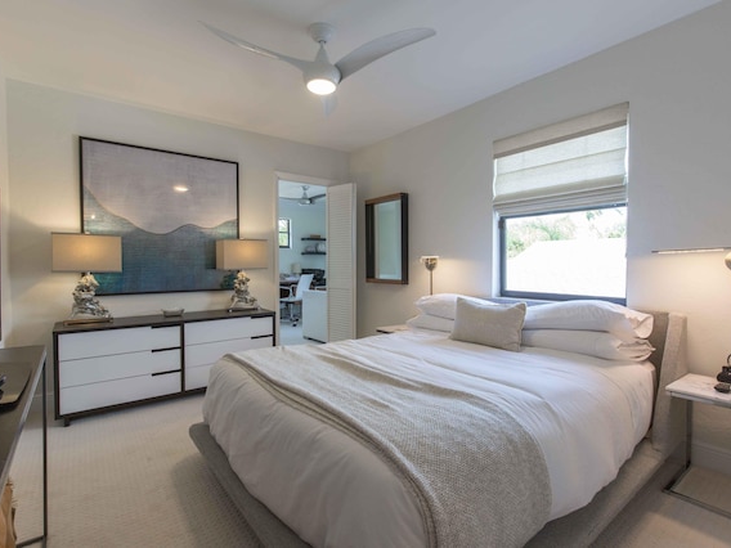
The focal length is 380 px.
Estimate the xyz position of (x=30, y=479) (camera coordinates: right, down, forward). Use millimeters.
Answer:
(-1962, 1200, 2124)

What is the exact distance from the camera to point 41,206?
9.96 feet

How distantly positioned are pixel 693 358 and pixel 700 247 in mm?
689

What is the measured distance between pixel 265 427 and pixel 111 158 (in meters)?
3.04

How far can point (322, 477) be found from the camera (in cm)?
123

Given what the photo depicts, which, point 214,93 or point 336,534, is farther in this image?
point 214,93

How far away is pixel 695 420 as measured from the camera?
2422mm

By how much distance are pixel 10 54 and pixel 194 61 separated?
128 centimetres

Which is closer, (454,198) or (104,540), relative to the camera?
(104,540)

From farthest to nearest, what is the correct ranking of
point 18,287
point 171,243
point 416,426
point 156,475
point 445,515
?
point 171,243, point 18,287, point 156,475, point 416,426, point 445,515

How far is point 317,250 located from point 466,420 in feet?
26.6

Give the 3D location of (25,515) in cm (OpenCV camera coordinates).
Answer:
(-171, 121, 182)

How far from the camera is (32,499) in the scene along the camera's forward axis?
6.38 ft

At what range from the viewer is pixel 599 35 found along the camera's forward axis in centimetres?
255

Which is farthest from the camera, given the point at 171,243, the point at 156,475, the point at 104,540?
the point at 171,243

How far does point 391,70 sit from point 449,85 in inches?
22.9

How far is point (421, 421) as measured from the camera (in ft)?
4.48

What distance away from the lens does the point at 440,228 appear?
12.9ft

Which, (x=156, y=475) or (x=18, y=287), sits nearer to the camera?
(x=156, y=475)

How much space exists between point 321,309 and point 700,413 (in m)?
4.26

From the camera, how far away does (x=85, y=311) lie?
9.95ft

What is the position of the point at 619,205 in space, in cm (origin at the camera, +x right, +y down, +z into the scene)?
(181, -49, 276)

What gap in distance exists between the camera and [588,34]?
99.7 inches
